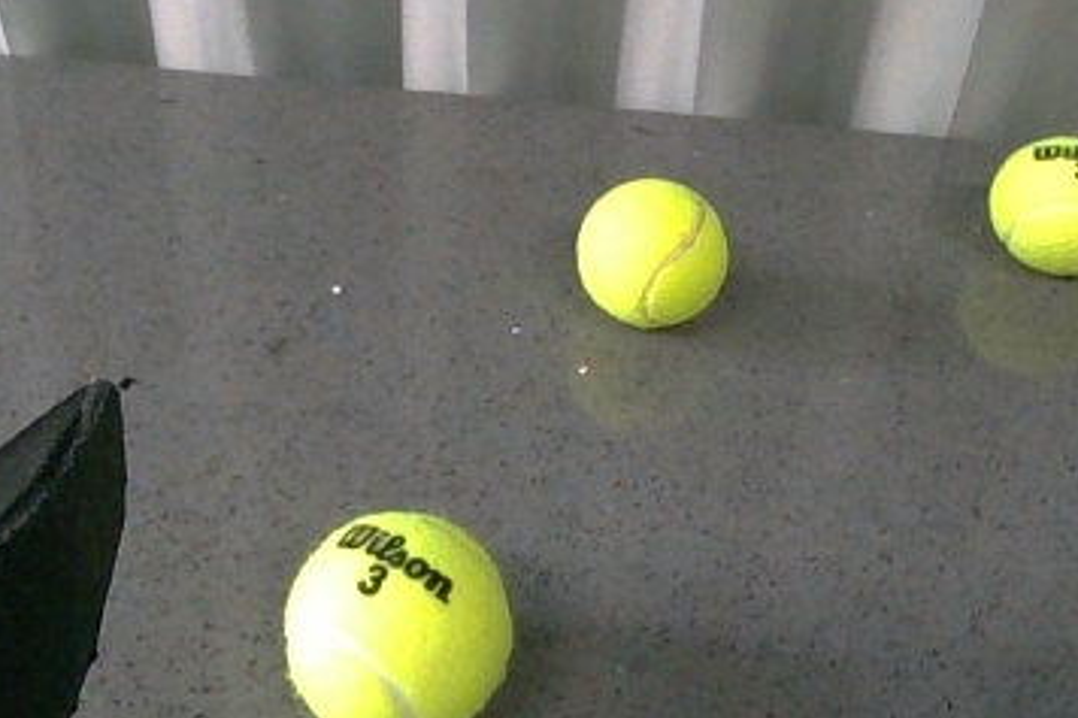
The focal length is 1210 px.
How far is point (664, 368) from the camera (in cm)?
52.6
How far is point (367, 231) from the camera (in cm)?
60.7
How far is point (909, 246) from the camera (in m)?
0.620
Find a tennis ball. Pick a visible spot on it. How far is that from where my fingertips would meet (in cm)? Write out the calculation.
Where the fingertips would meet: pixel (604, 436), depth ~ 10.2 cm
Tennis ball: pixel (395, 610), depth ~ 34.2 cm
Forward = object depth - fingertip depth = 34.2 - 10.2 = 24.0 cm
Right of the fingertips ~ -3.8 cm
Down from the fingertips ~ 10.0 cm
Distance = sqrt(forward**2 + right**2 + down**2) = sqrt(24.0**2 + (-3.8)**2 + 10.0**2) = 26.3 cm
